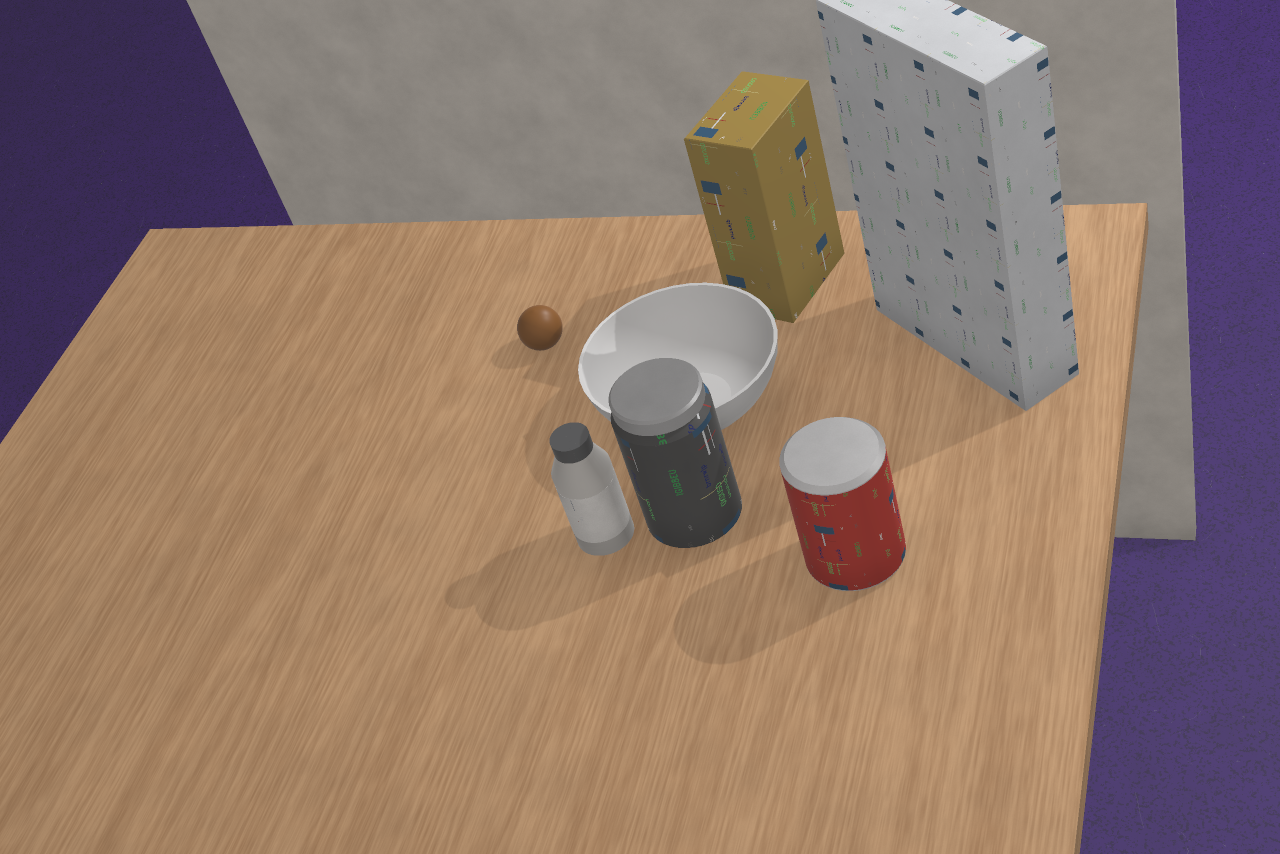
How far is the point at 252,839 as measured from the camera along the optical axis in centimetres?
122.4

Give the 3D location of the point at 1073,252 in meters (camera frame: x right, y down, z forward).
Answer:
(0.361, -0.145, 1.456)

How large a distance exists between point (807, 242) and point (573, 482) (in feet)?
1.066

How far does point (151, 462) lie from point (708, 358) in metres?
0.508

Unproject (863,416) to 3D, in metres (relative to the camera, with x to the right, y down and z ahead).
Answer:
(0.176, -0.008, 1.377)

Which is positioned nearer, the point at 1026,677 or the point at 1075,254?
the point at 1026,677

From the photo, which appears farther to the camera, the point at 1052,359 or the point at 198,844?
the point at 1052,359

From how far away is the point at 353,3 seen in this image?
6.063ft

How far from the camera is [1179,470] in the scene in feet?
6.627

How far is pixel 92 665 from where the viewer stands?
1387mm

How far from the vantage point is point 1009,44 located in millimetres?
1163

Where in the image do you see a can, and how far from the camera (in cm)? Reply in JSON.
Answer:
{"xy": [843, 503], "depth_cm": 118.6}

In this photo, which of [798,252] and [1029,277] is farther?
[798,252]

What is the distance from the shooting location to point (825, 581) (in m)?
1.252

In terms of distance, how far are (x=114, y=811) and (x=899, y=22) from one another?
79.7 cm

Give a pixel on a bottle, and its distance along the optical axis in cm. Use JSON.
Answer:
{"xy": [589, 491], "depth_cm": 129.1}

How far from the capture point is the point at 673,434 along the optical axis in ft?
4.064

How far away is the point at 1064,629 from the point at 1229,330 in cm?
127.8

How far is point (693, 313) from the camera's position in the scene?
4.796 feet
